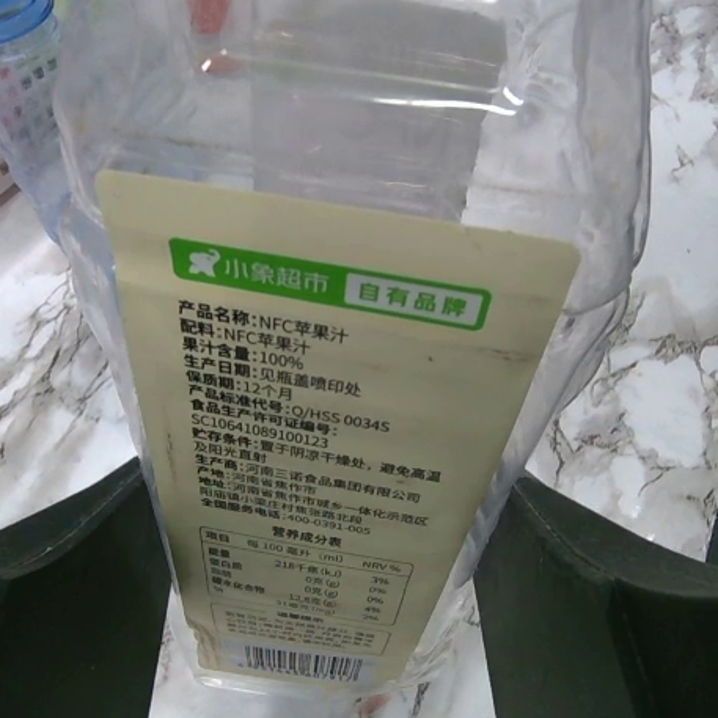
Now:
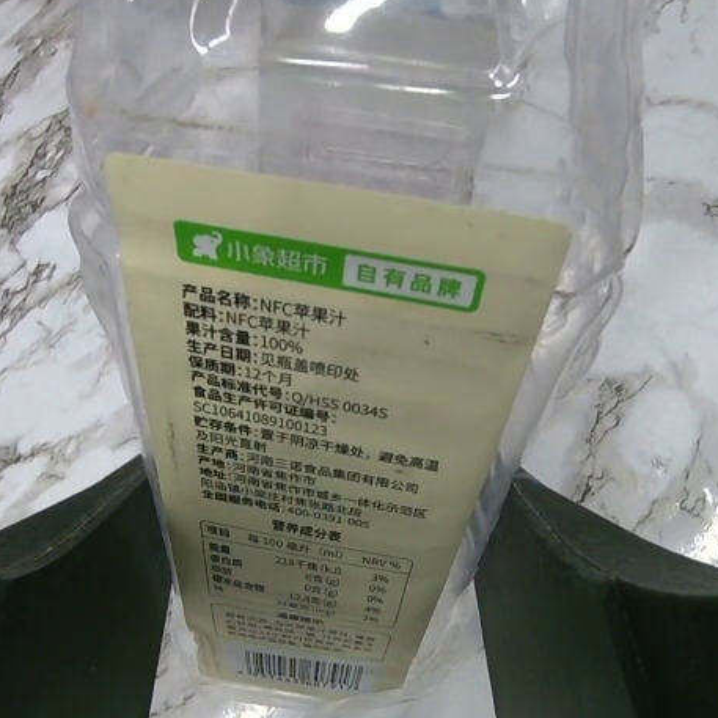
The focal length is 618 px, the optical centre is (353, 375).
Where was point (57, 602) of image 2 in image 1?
on the gripper
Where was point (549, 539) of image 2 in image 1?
on the gripper
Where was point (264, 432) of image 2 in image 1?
moved
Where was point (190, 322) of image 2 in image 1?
moved
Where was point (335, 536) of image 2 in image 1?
moved
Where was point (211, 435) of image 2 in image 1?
moved
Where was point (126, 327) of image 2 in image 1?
moved
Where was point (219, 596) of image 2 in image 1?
moved
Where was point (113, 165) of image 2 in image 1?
moved
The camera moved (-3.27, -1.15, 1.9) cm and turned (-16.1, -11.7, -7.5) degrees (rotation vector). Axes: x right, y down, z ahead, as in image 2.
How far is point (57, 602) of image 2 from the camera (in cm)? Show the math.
Match in image 1: it moves with the camera, so can't triangulate
Depth ≈ 7.9 cm
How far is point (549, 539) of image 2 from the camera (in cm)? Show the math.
Match in image 1: it moves with the camera, so can't triangulate
Depth ≈ 8.6 cm
